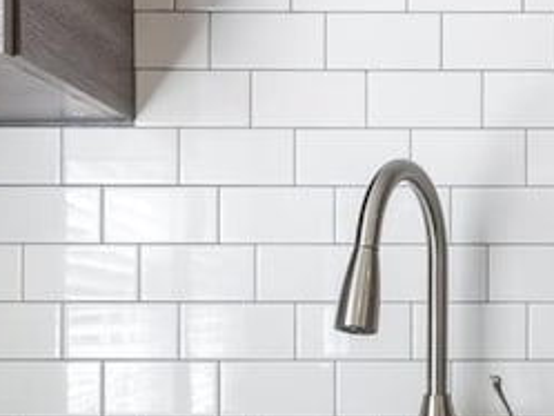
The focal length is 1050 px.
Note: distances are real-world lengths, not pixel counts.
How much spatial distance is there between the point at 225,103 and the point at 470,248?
378 millimetres

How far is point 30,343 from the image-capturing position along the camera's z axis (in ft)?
4.79

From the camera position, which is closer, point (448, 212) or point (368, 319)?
point (368, 319)

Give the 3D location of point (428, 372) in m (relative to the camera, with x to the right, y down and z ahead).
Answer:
(0.18, 0.20, 1.24)

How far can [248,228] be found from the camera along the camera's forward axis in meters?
1.43

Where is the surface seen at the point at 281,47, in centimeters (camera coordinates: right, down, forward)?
(1, -21, 143)

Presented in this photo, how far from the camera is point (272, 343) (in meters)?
1.41

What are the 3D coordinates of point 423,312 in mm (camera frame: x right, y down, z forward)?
(193, 138, 1376)

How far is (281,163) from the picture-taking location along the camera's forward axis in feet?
4.67

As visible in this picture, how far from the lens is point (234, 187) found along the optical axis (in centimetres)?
143

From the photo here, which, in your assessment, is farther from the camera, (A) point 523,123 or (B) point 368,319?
(A) point 523,123

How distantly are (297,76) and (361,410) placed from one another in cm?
45

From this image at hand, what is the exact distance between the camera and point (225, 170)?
1435 millimetres

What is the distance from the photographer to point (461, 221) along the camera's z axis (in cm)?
138

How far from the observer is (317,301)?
1408mm

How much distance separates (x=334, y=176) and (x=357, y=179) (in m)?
0.03

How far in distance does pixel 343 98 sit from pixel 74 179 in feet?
1.22

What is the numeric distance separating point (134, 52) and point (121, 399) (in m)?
0.46

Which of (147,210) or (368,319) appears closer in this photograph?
(368,319)

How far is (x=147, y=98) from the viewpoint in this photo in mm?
1454

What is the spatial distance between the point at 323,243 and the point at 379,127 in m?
0.17
